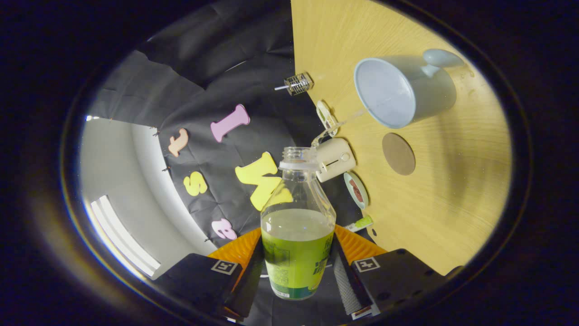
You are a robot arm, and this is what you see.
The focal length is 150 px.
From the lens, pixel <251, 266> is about 0.072 meters away.
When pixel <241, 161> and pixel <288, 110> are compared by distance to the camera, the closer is pixel <288, 110>.
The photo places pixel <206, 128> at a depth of 0.826 meters.
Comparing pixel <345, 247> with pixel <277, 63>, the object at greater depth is pixel <277, 63>.
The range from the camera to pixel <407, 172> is 0.227 meters.
